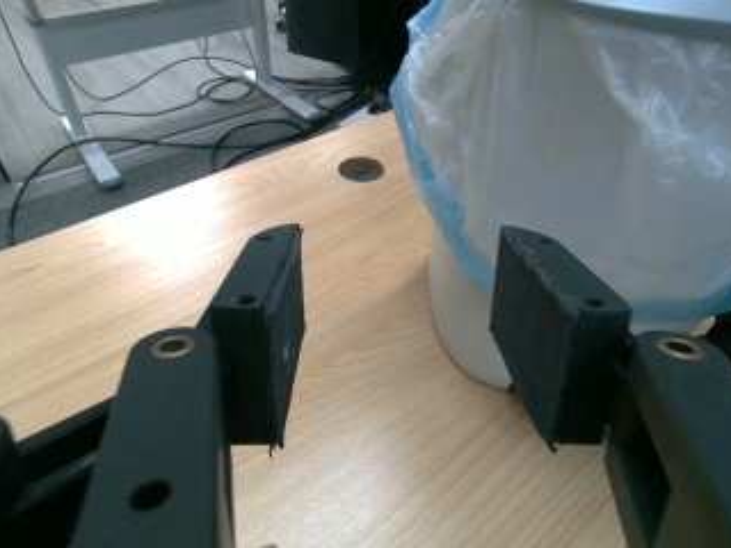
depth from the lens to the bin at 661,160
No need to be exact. 18 cm.
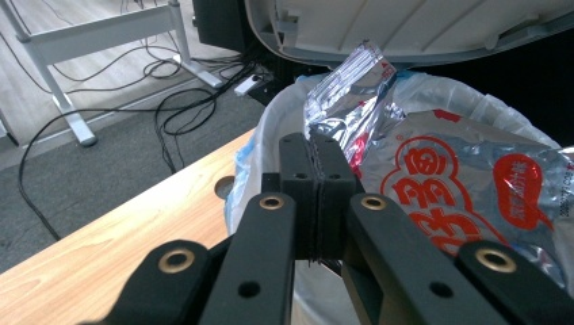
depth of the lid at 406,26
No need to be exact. 19 cm.
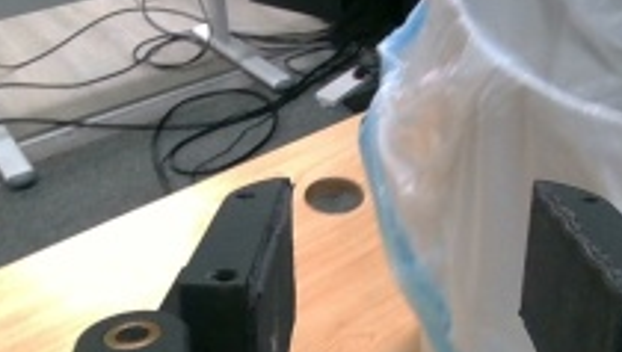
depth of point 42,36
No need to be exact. 229 cm.
